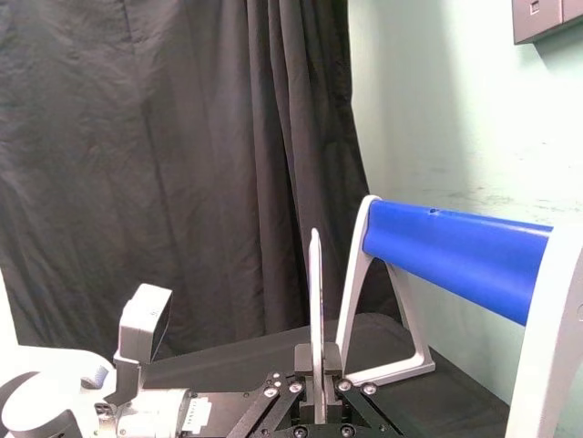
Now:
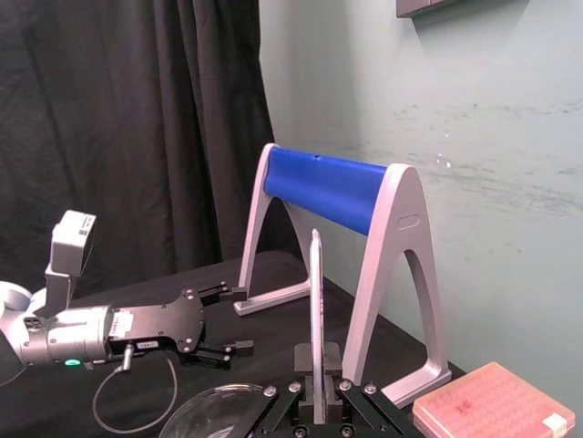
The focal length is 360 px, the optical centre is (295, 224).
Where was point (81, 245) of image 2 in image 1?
[151, 329]
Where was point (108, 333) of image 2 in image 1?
[182, 426]
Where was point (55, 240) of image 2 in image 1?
[123, 324]
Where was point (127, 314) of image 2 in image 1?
[204, 401]
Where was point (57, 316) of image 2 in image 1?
[129, 401]
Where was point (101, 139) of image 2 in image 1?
[199, 194]
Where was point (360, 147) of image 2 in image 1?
[469, 194]
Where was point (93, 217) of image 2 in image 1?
[169, 292]
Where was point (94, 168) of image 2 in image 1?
[192, 222]
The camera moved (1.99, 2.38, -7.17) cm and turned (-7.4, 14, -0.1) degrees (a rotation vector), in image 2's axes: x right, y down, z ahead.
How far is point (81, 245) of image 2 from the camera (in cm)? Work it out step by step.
Same point in image 1: (151, 329)
Lens distortion: small
With the camera's turn undone = (151, 329) rotated by (7.4, -14, 0.1) degrees = (42, 291)
Disparity in y = 291 - 245 = 46 px
Pixels from centre = 291 - 224 = 67 px
Depth = (focal length * move down - pixels from centre * move ahead) / disparity = (360 * 2.38 - 67 * (-7.17)) / 46 = (856.8 - (-480.39)) / 46 = 1337.19 / 46 = 29.1 cm
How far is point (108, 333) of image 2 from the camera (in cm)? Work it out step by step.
Same point in image 1: (182, 426)
Lens distortion: small
With the camera's turn undone = (182, 426) rotated by (7.4, -14, 0.1) degrees = (86, 387)
Disparity in y = 387 - 333 = 54 px
Pixels from centre = 387 - 224 = 163 px
Depth = (focal length * move down - pixels from centre * move ahead) / disparity = (360 * 2.38 - 163 * (-7.17)) / 54 = (856.8 - (-1168.71)) / 54 = 2025.51 / 54 = 37.5 cm
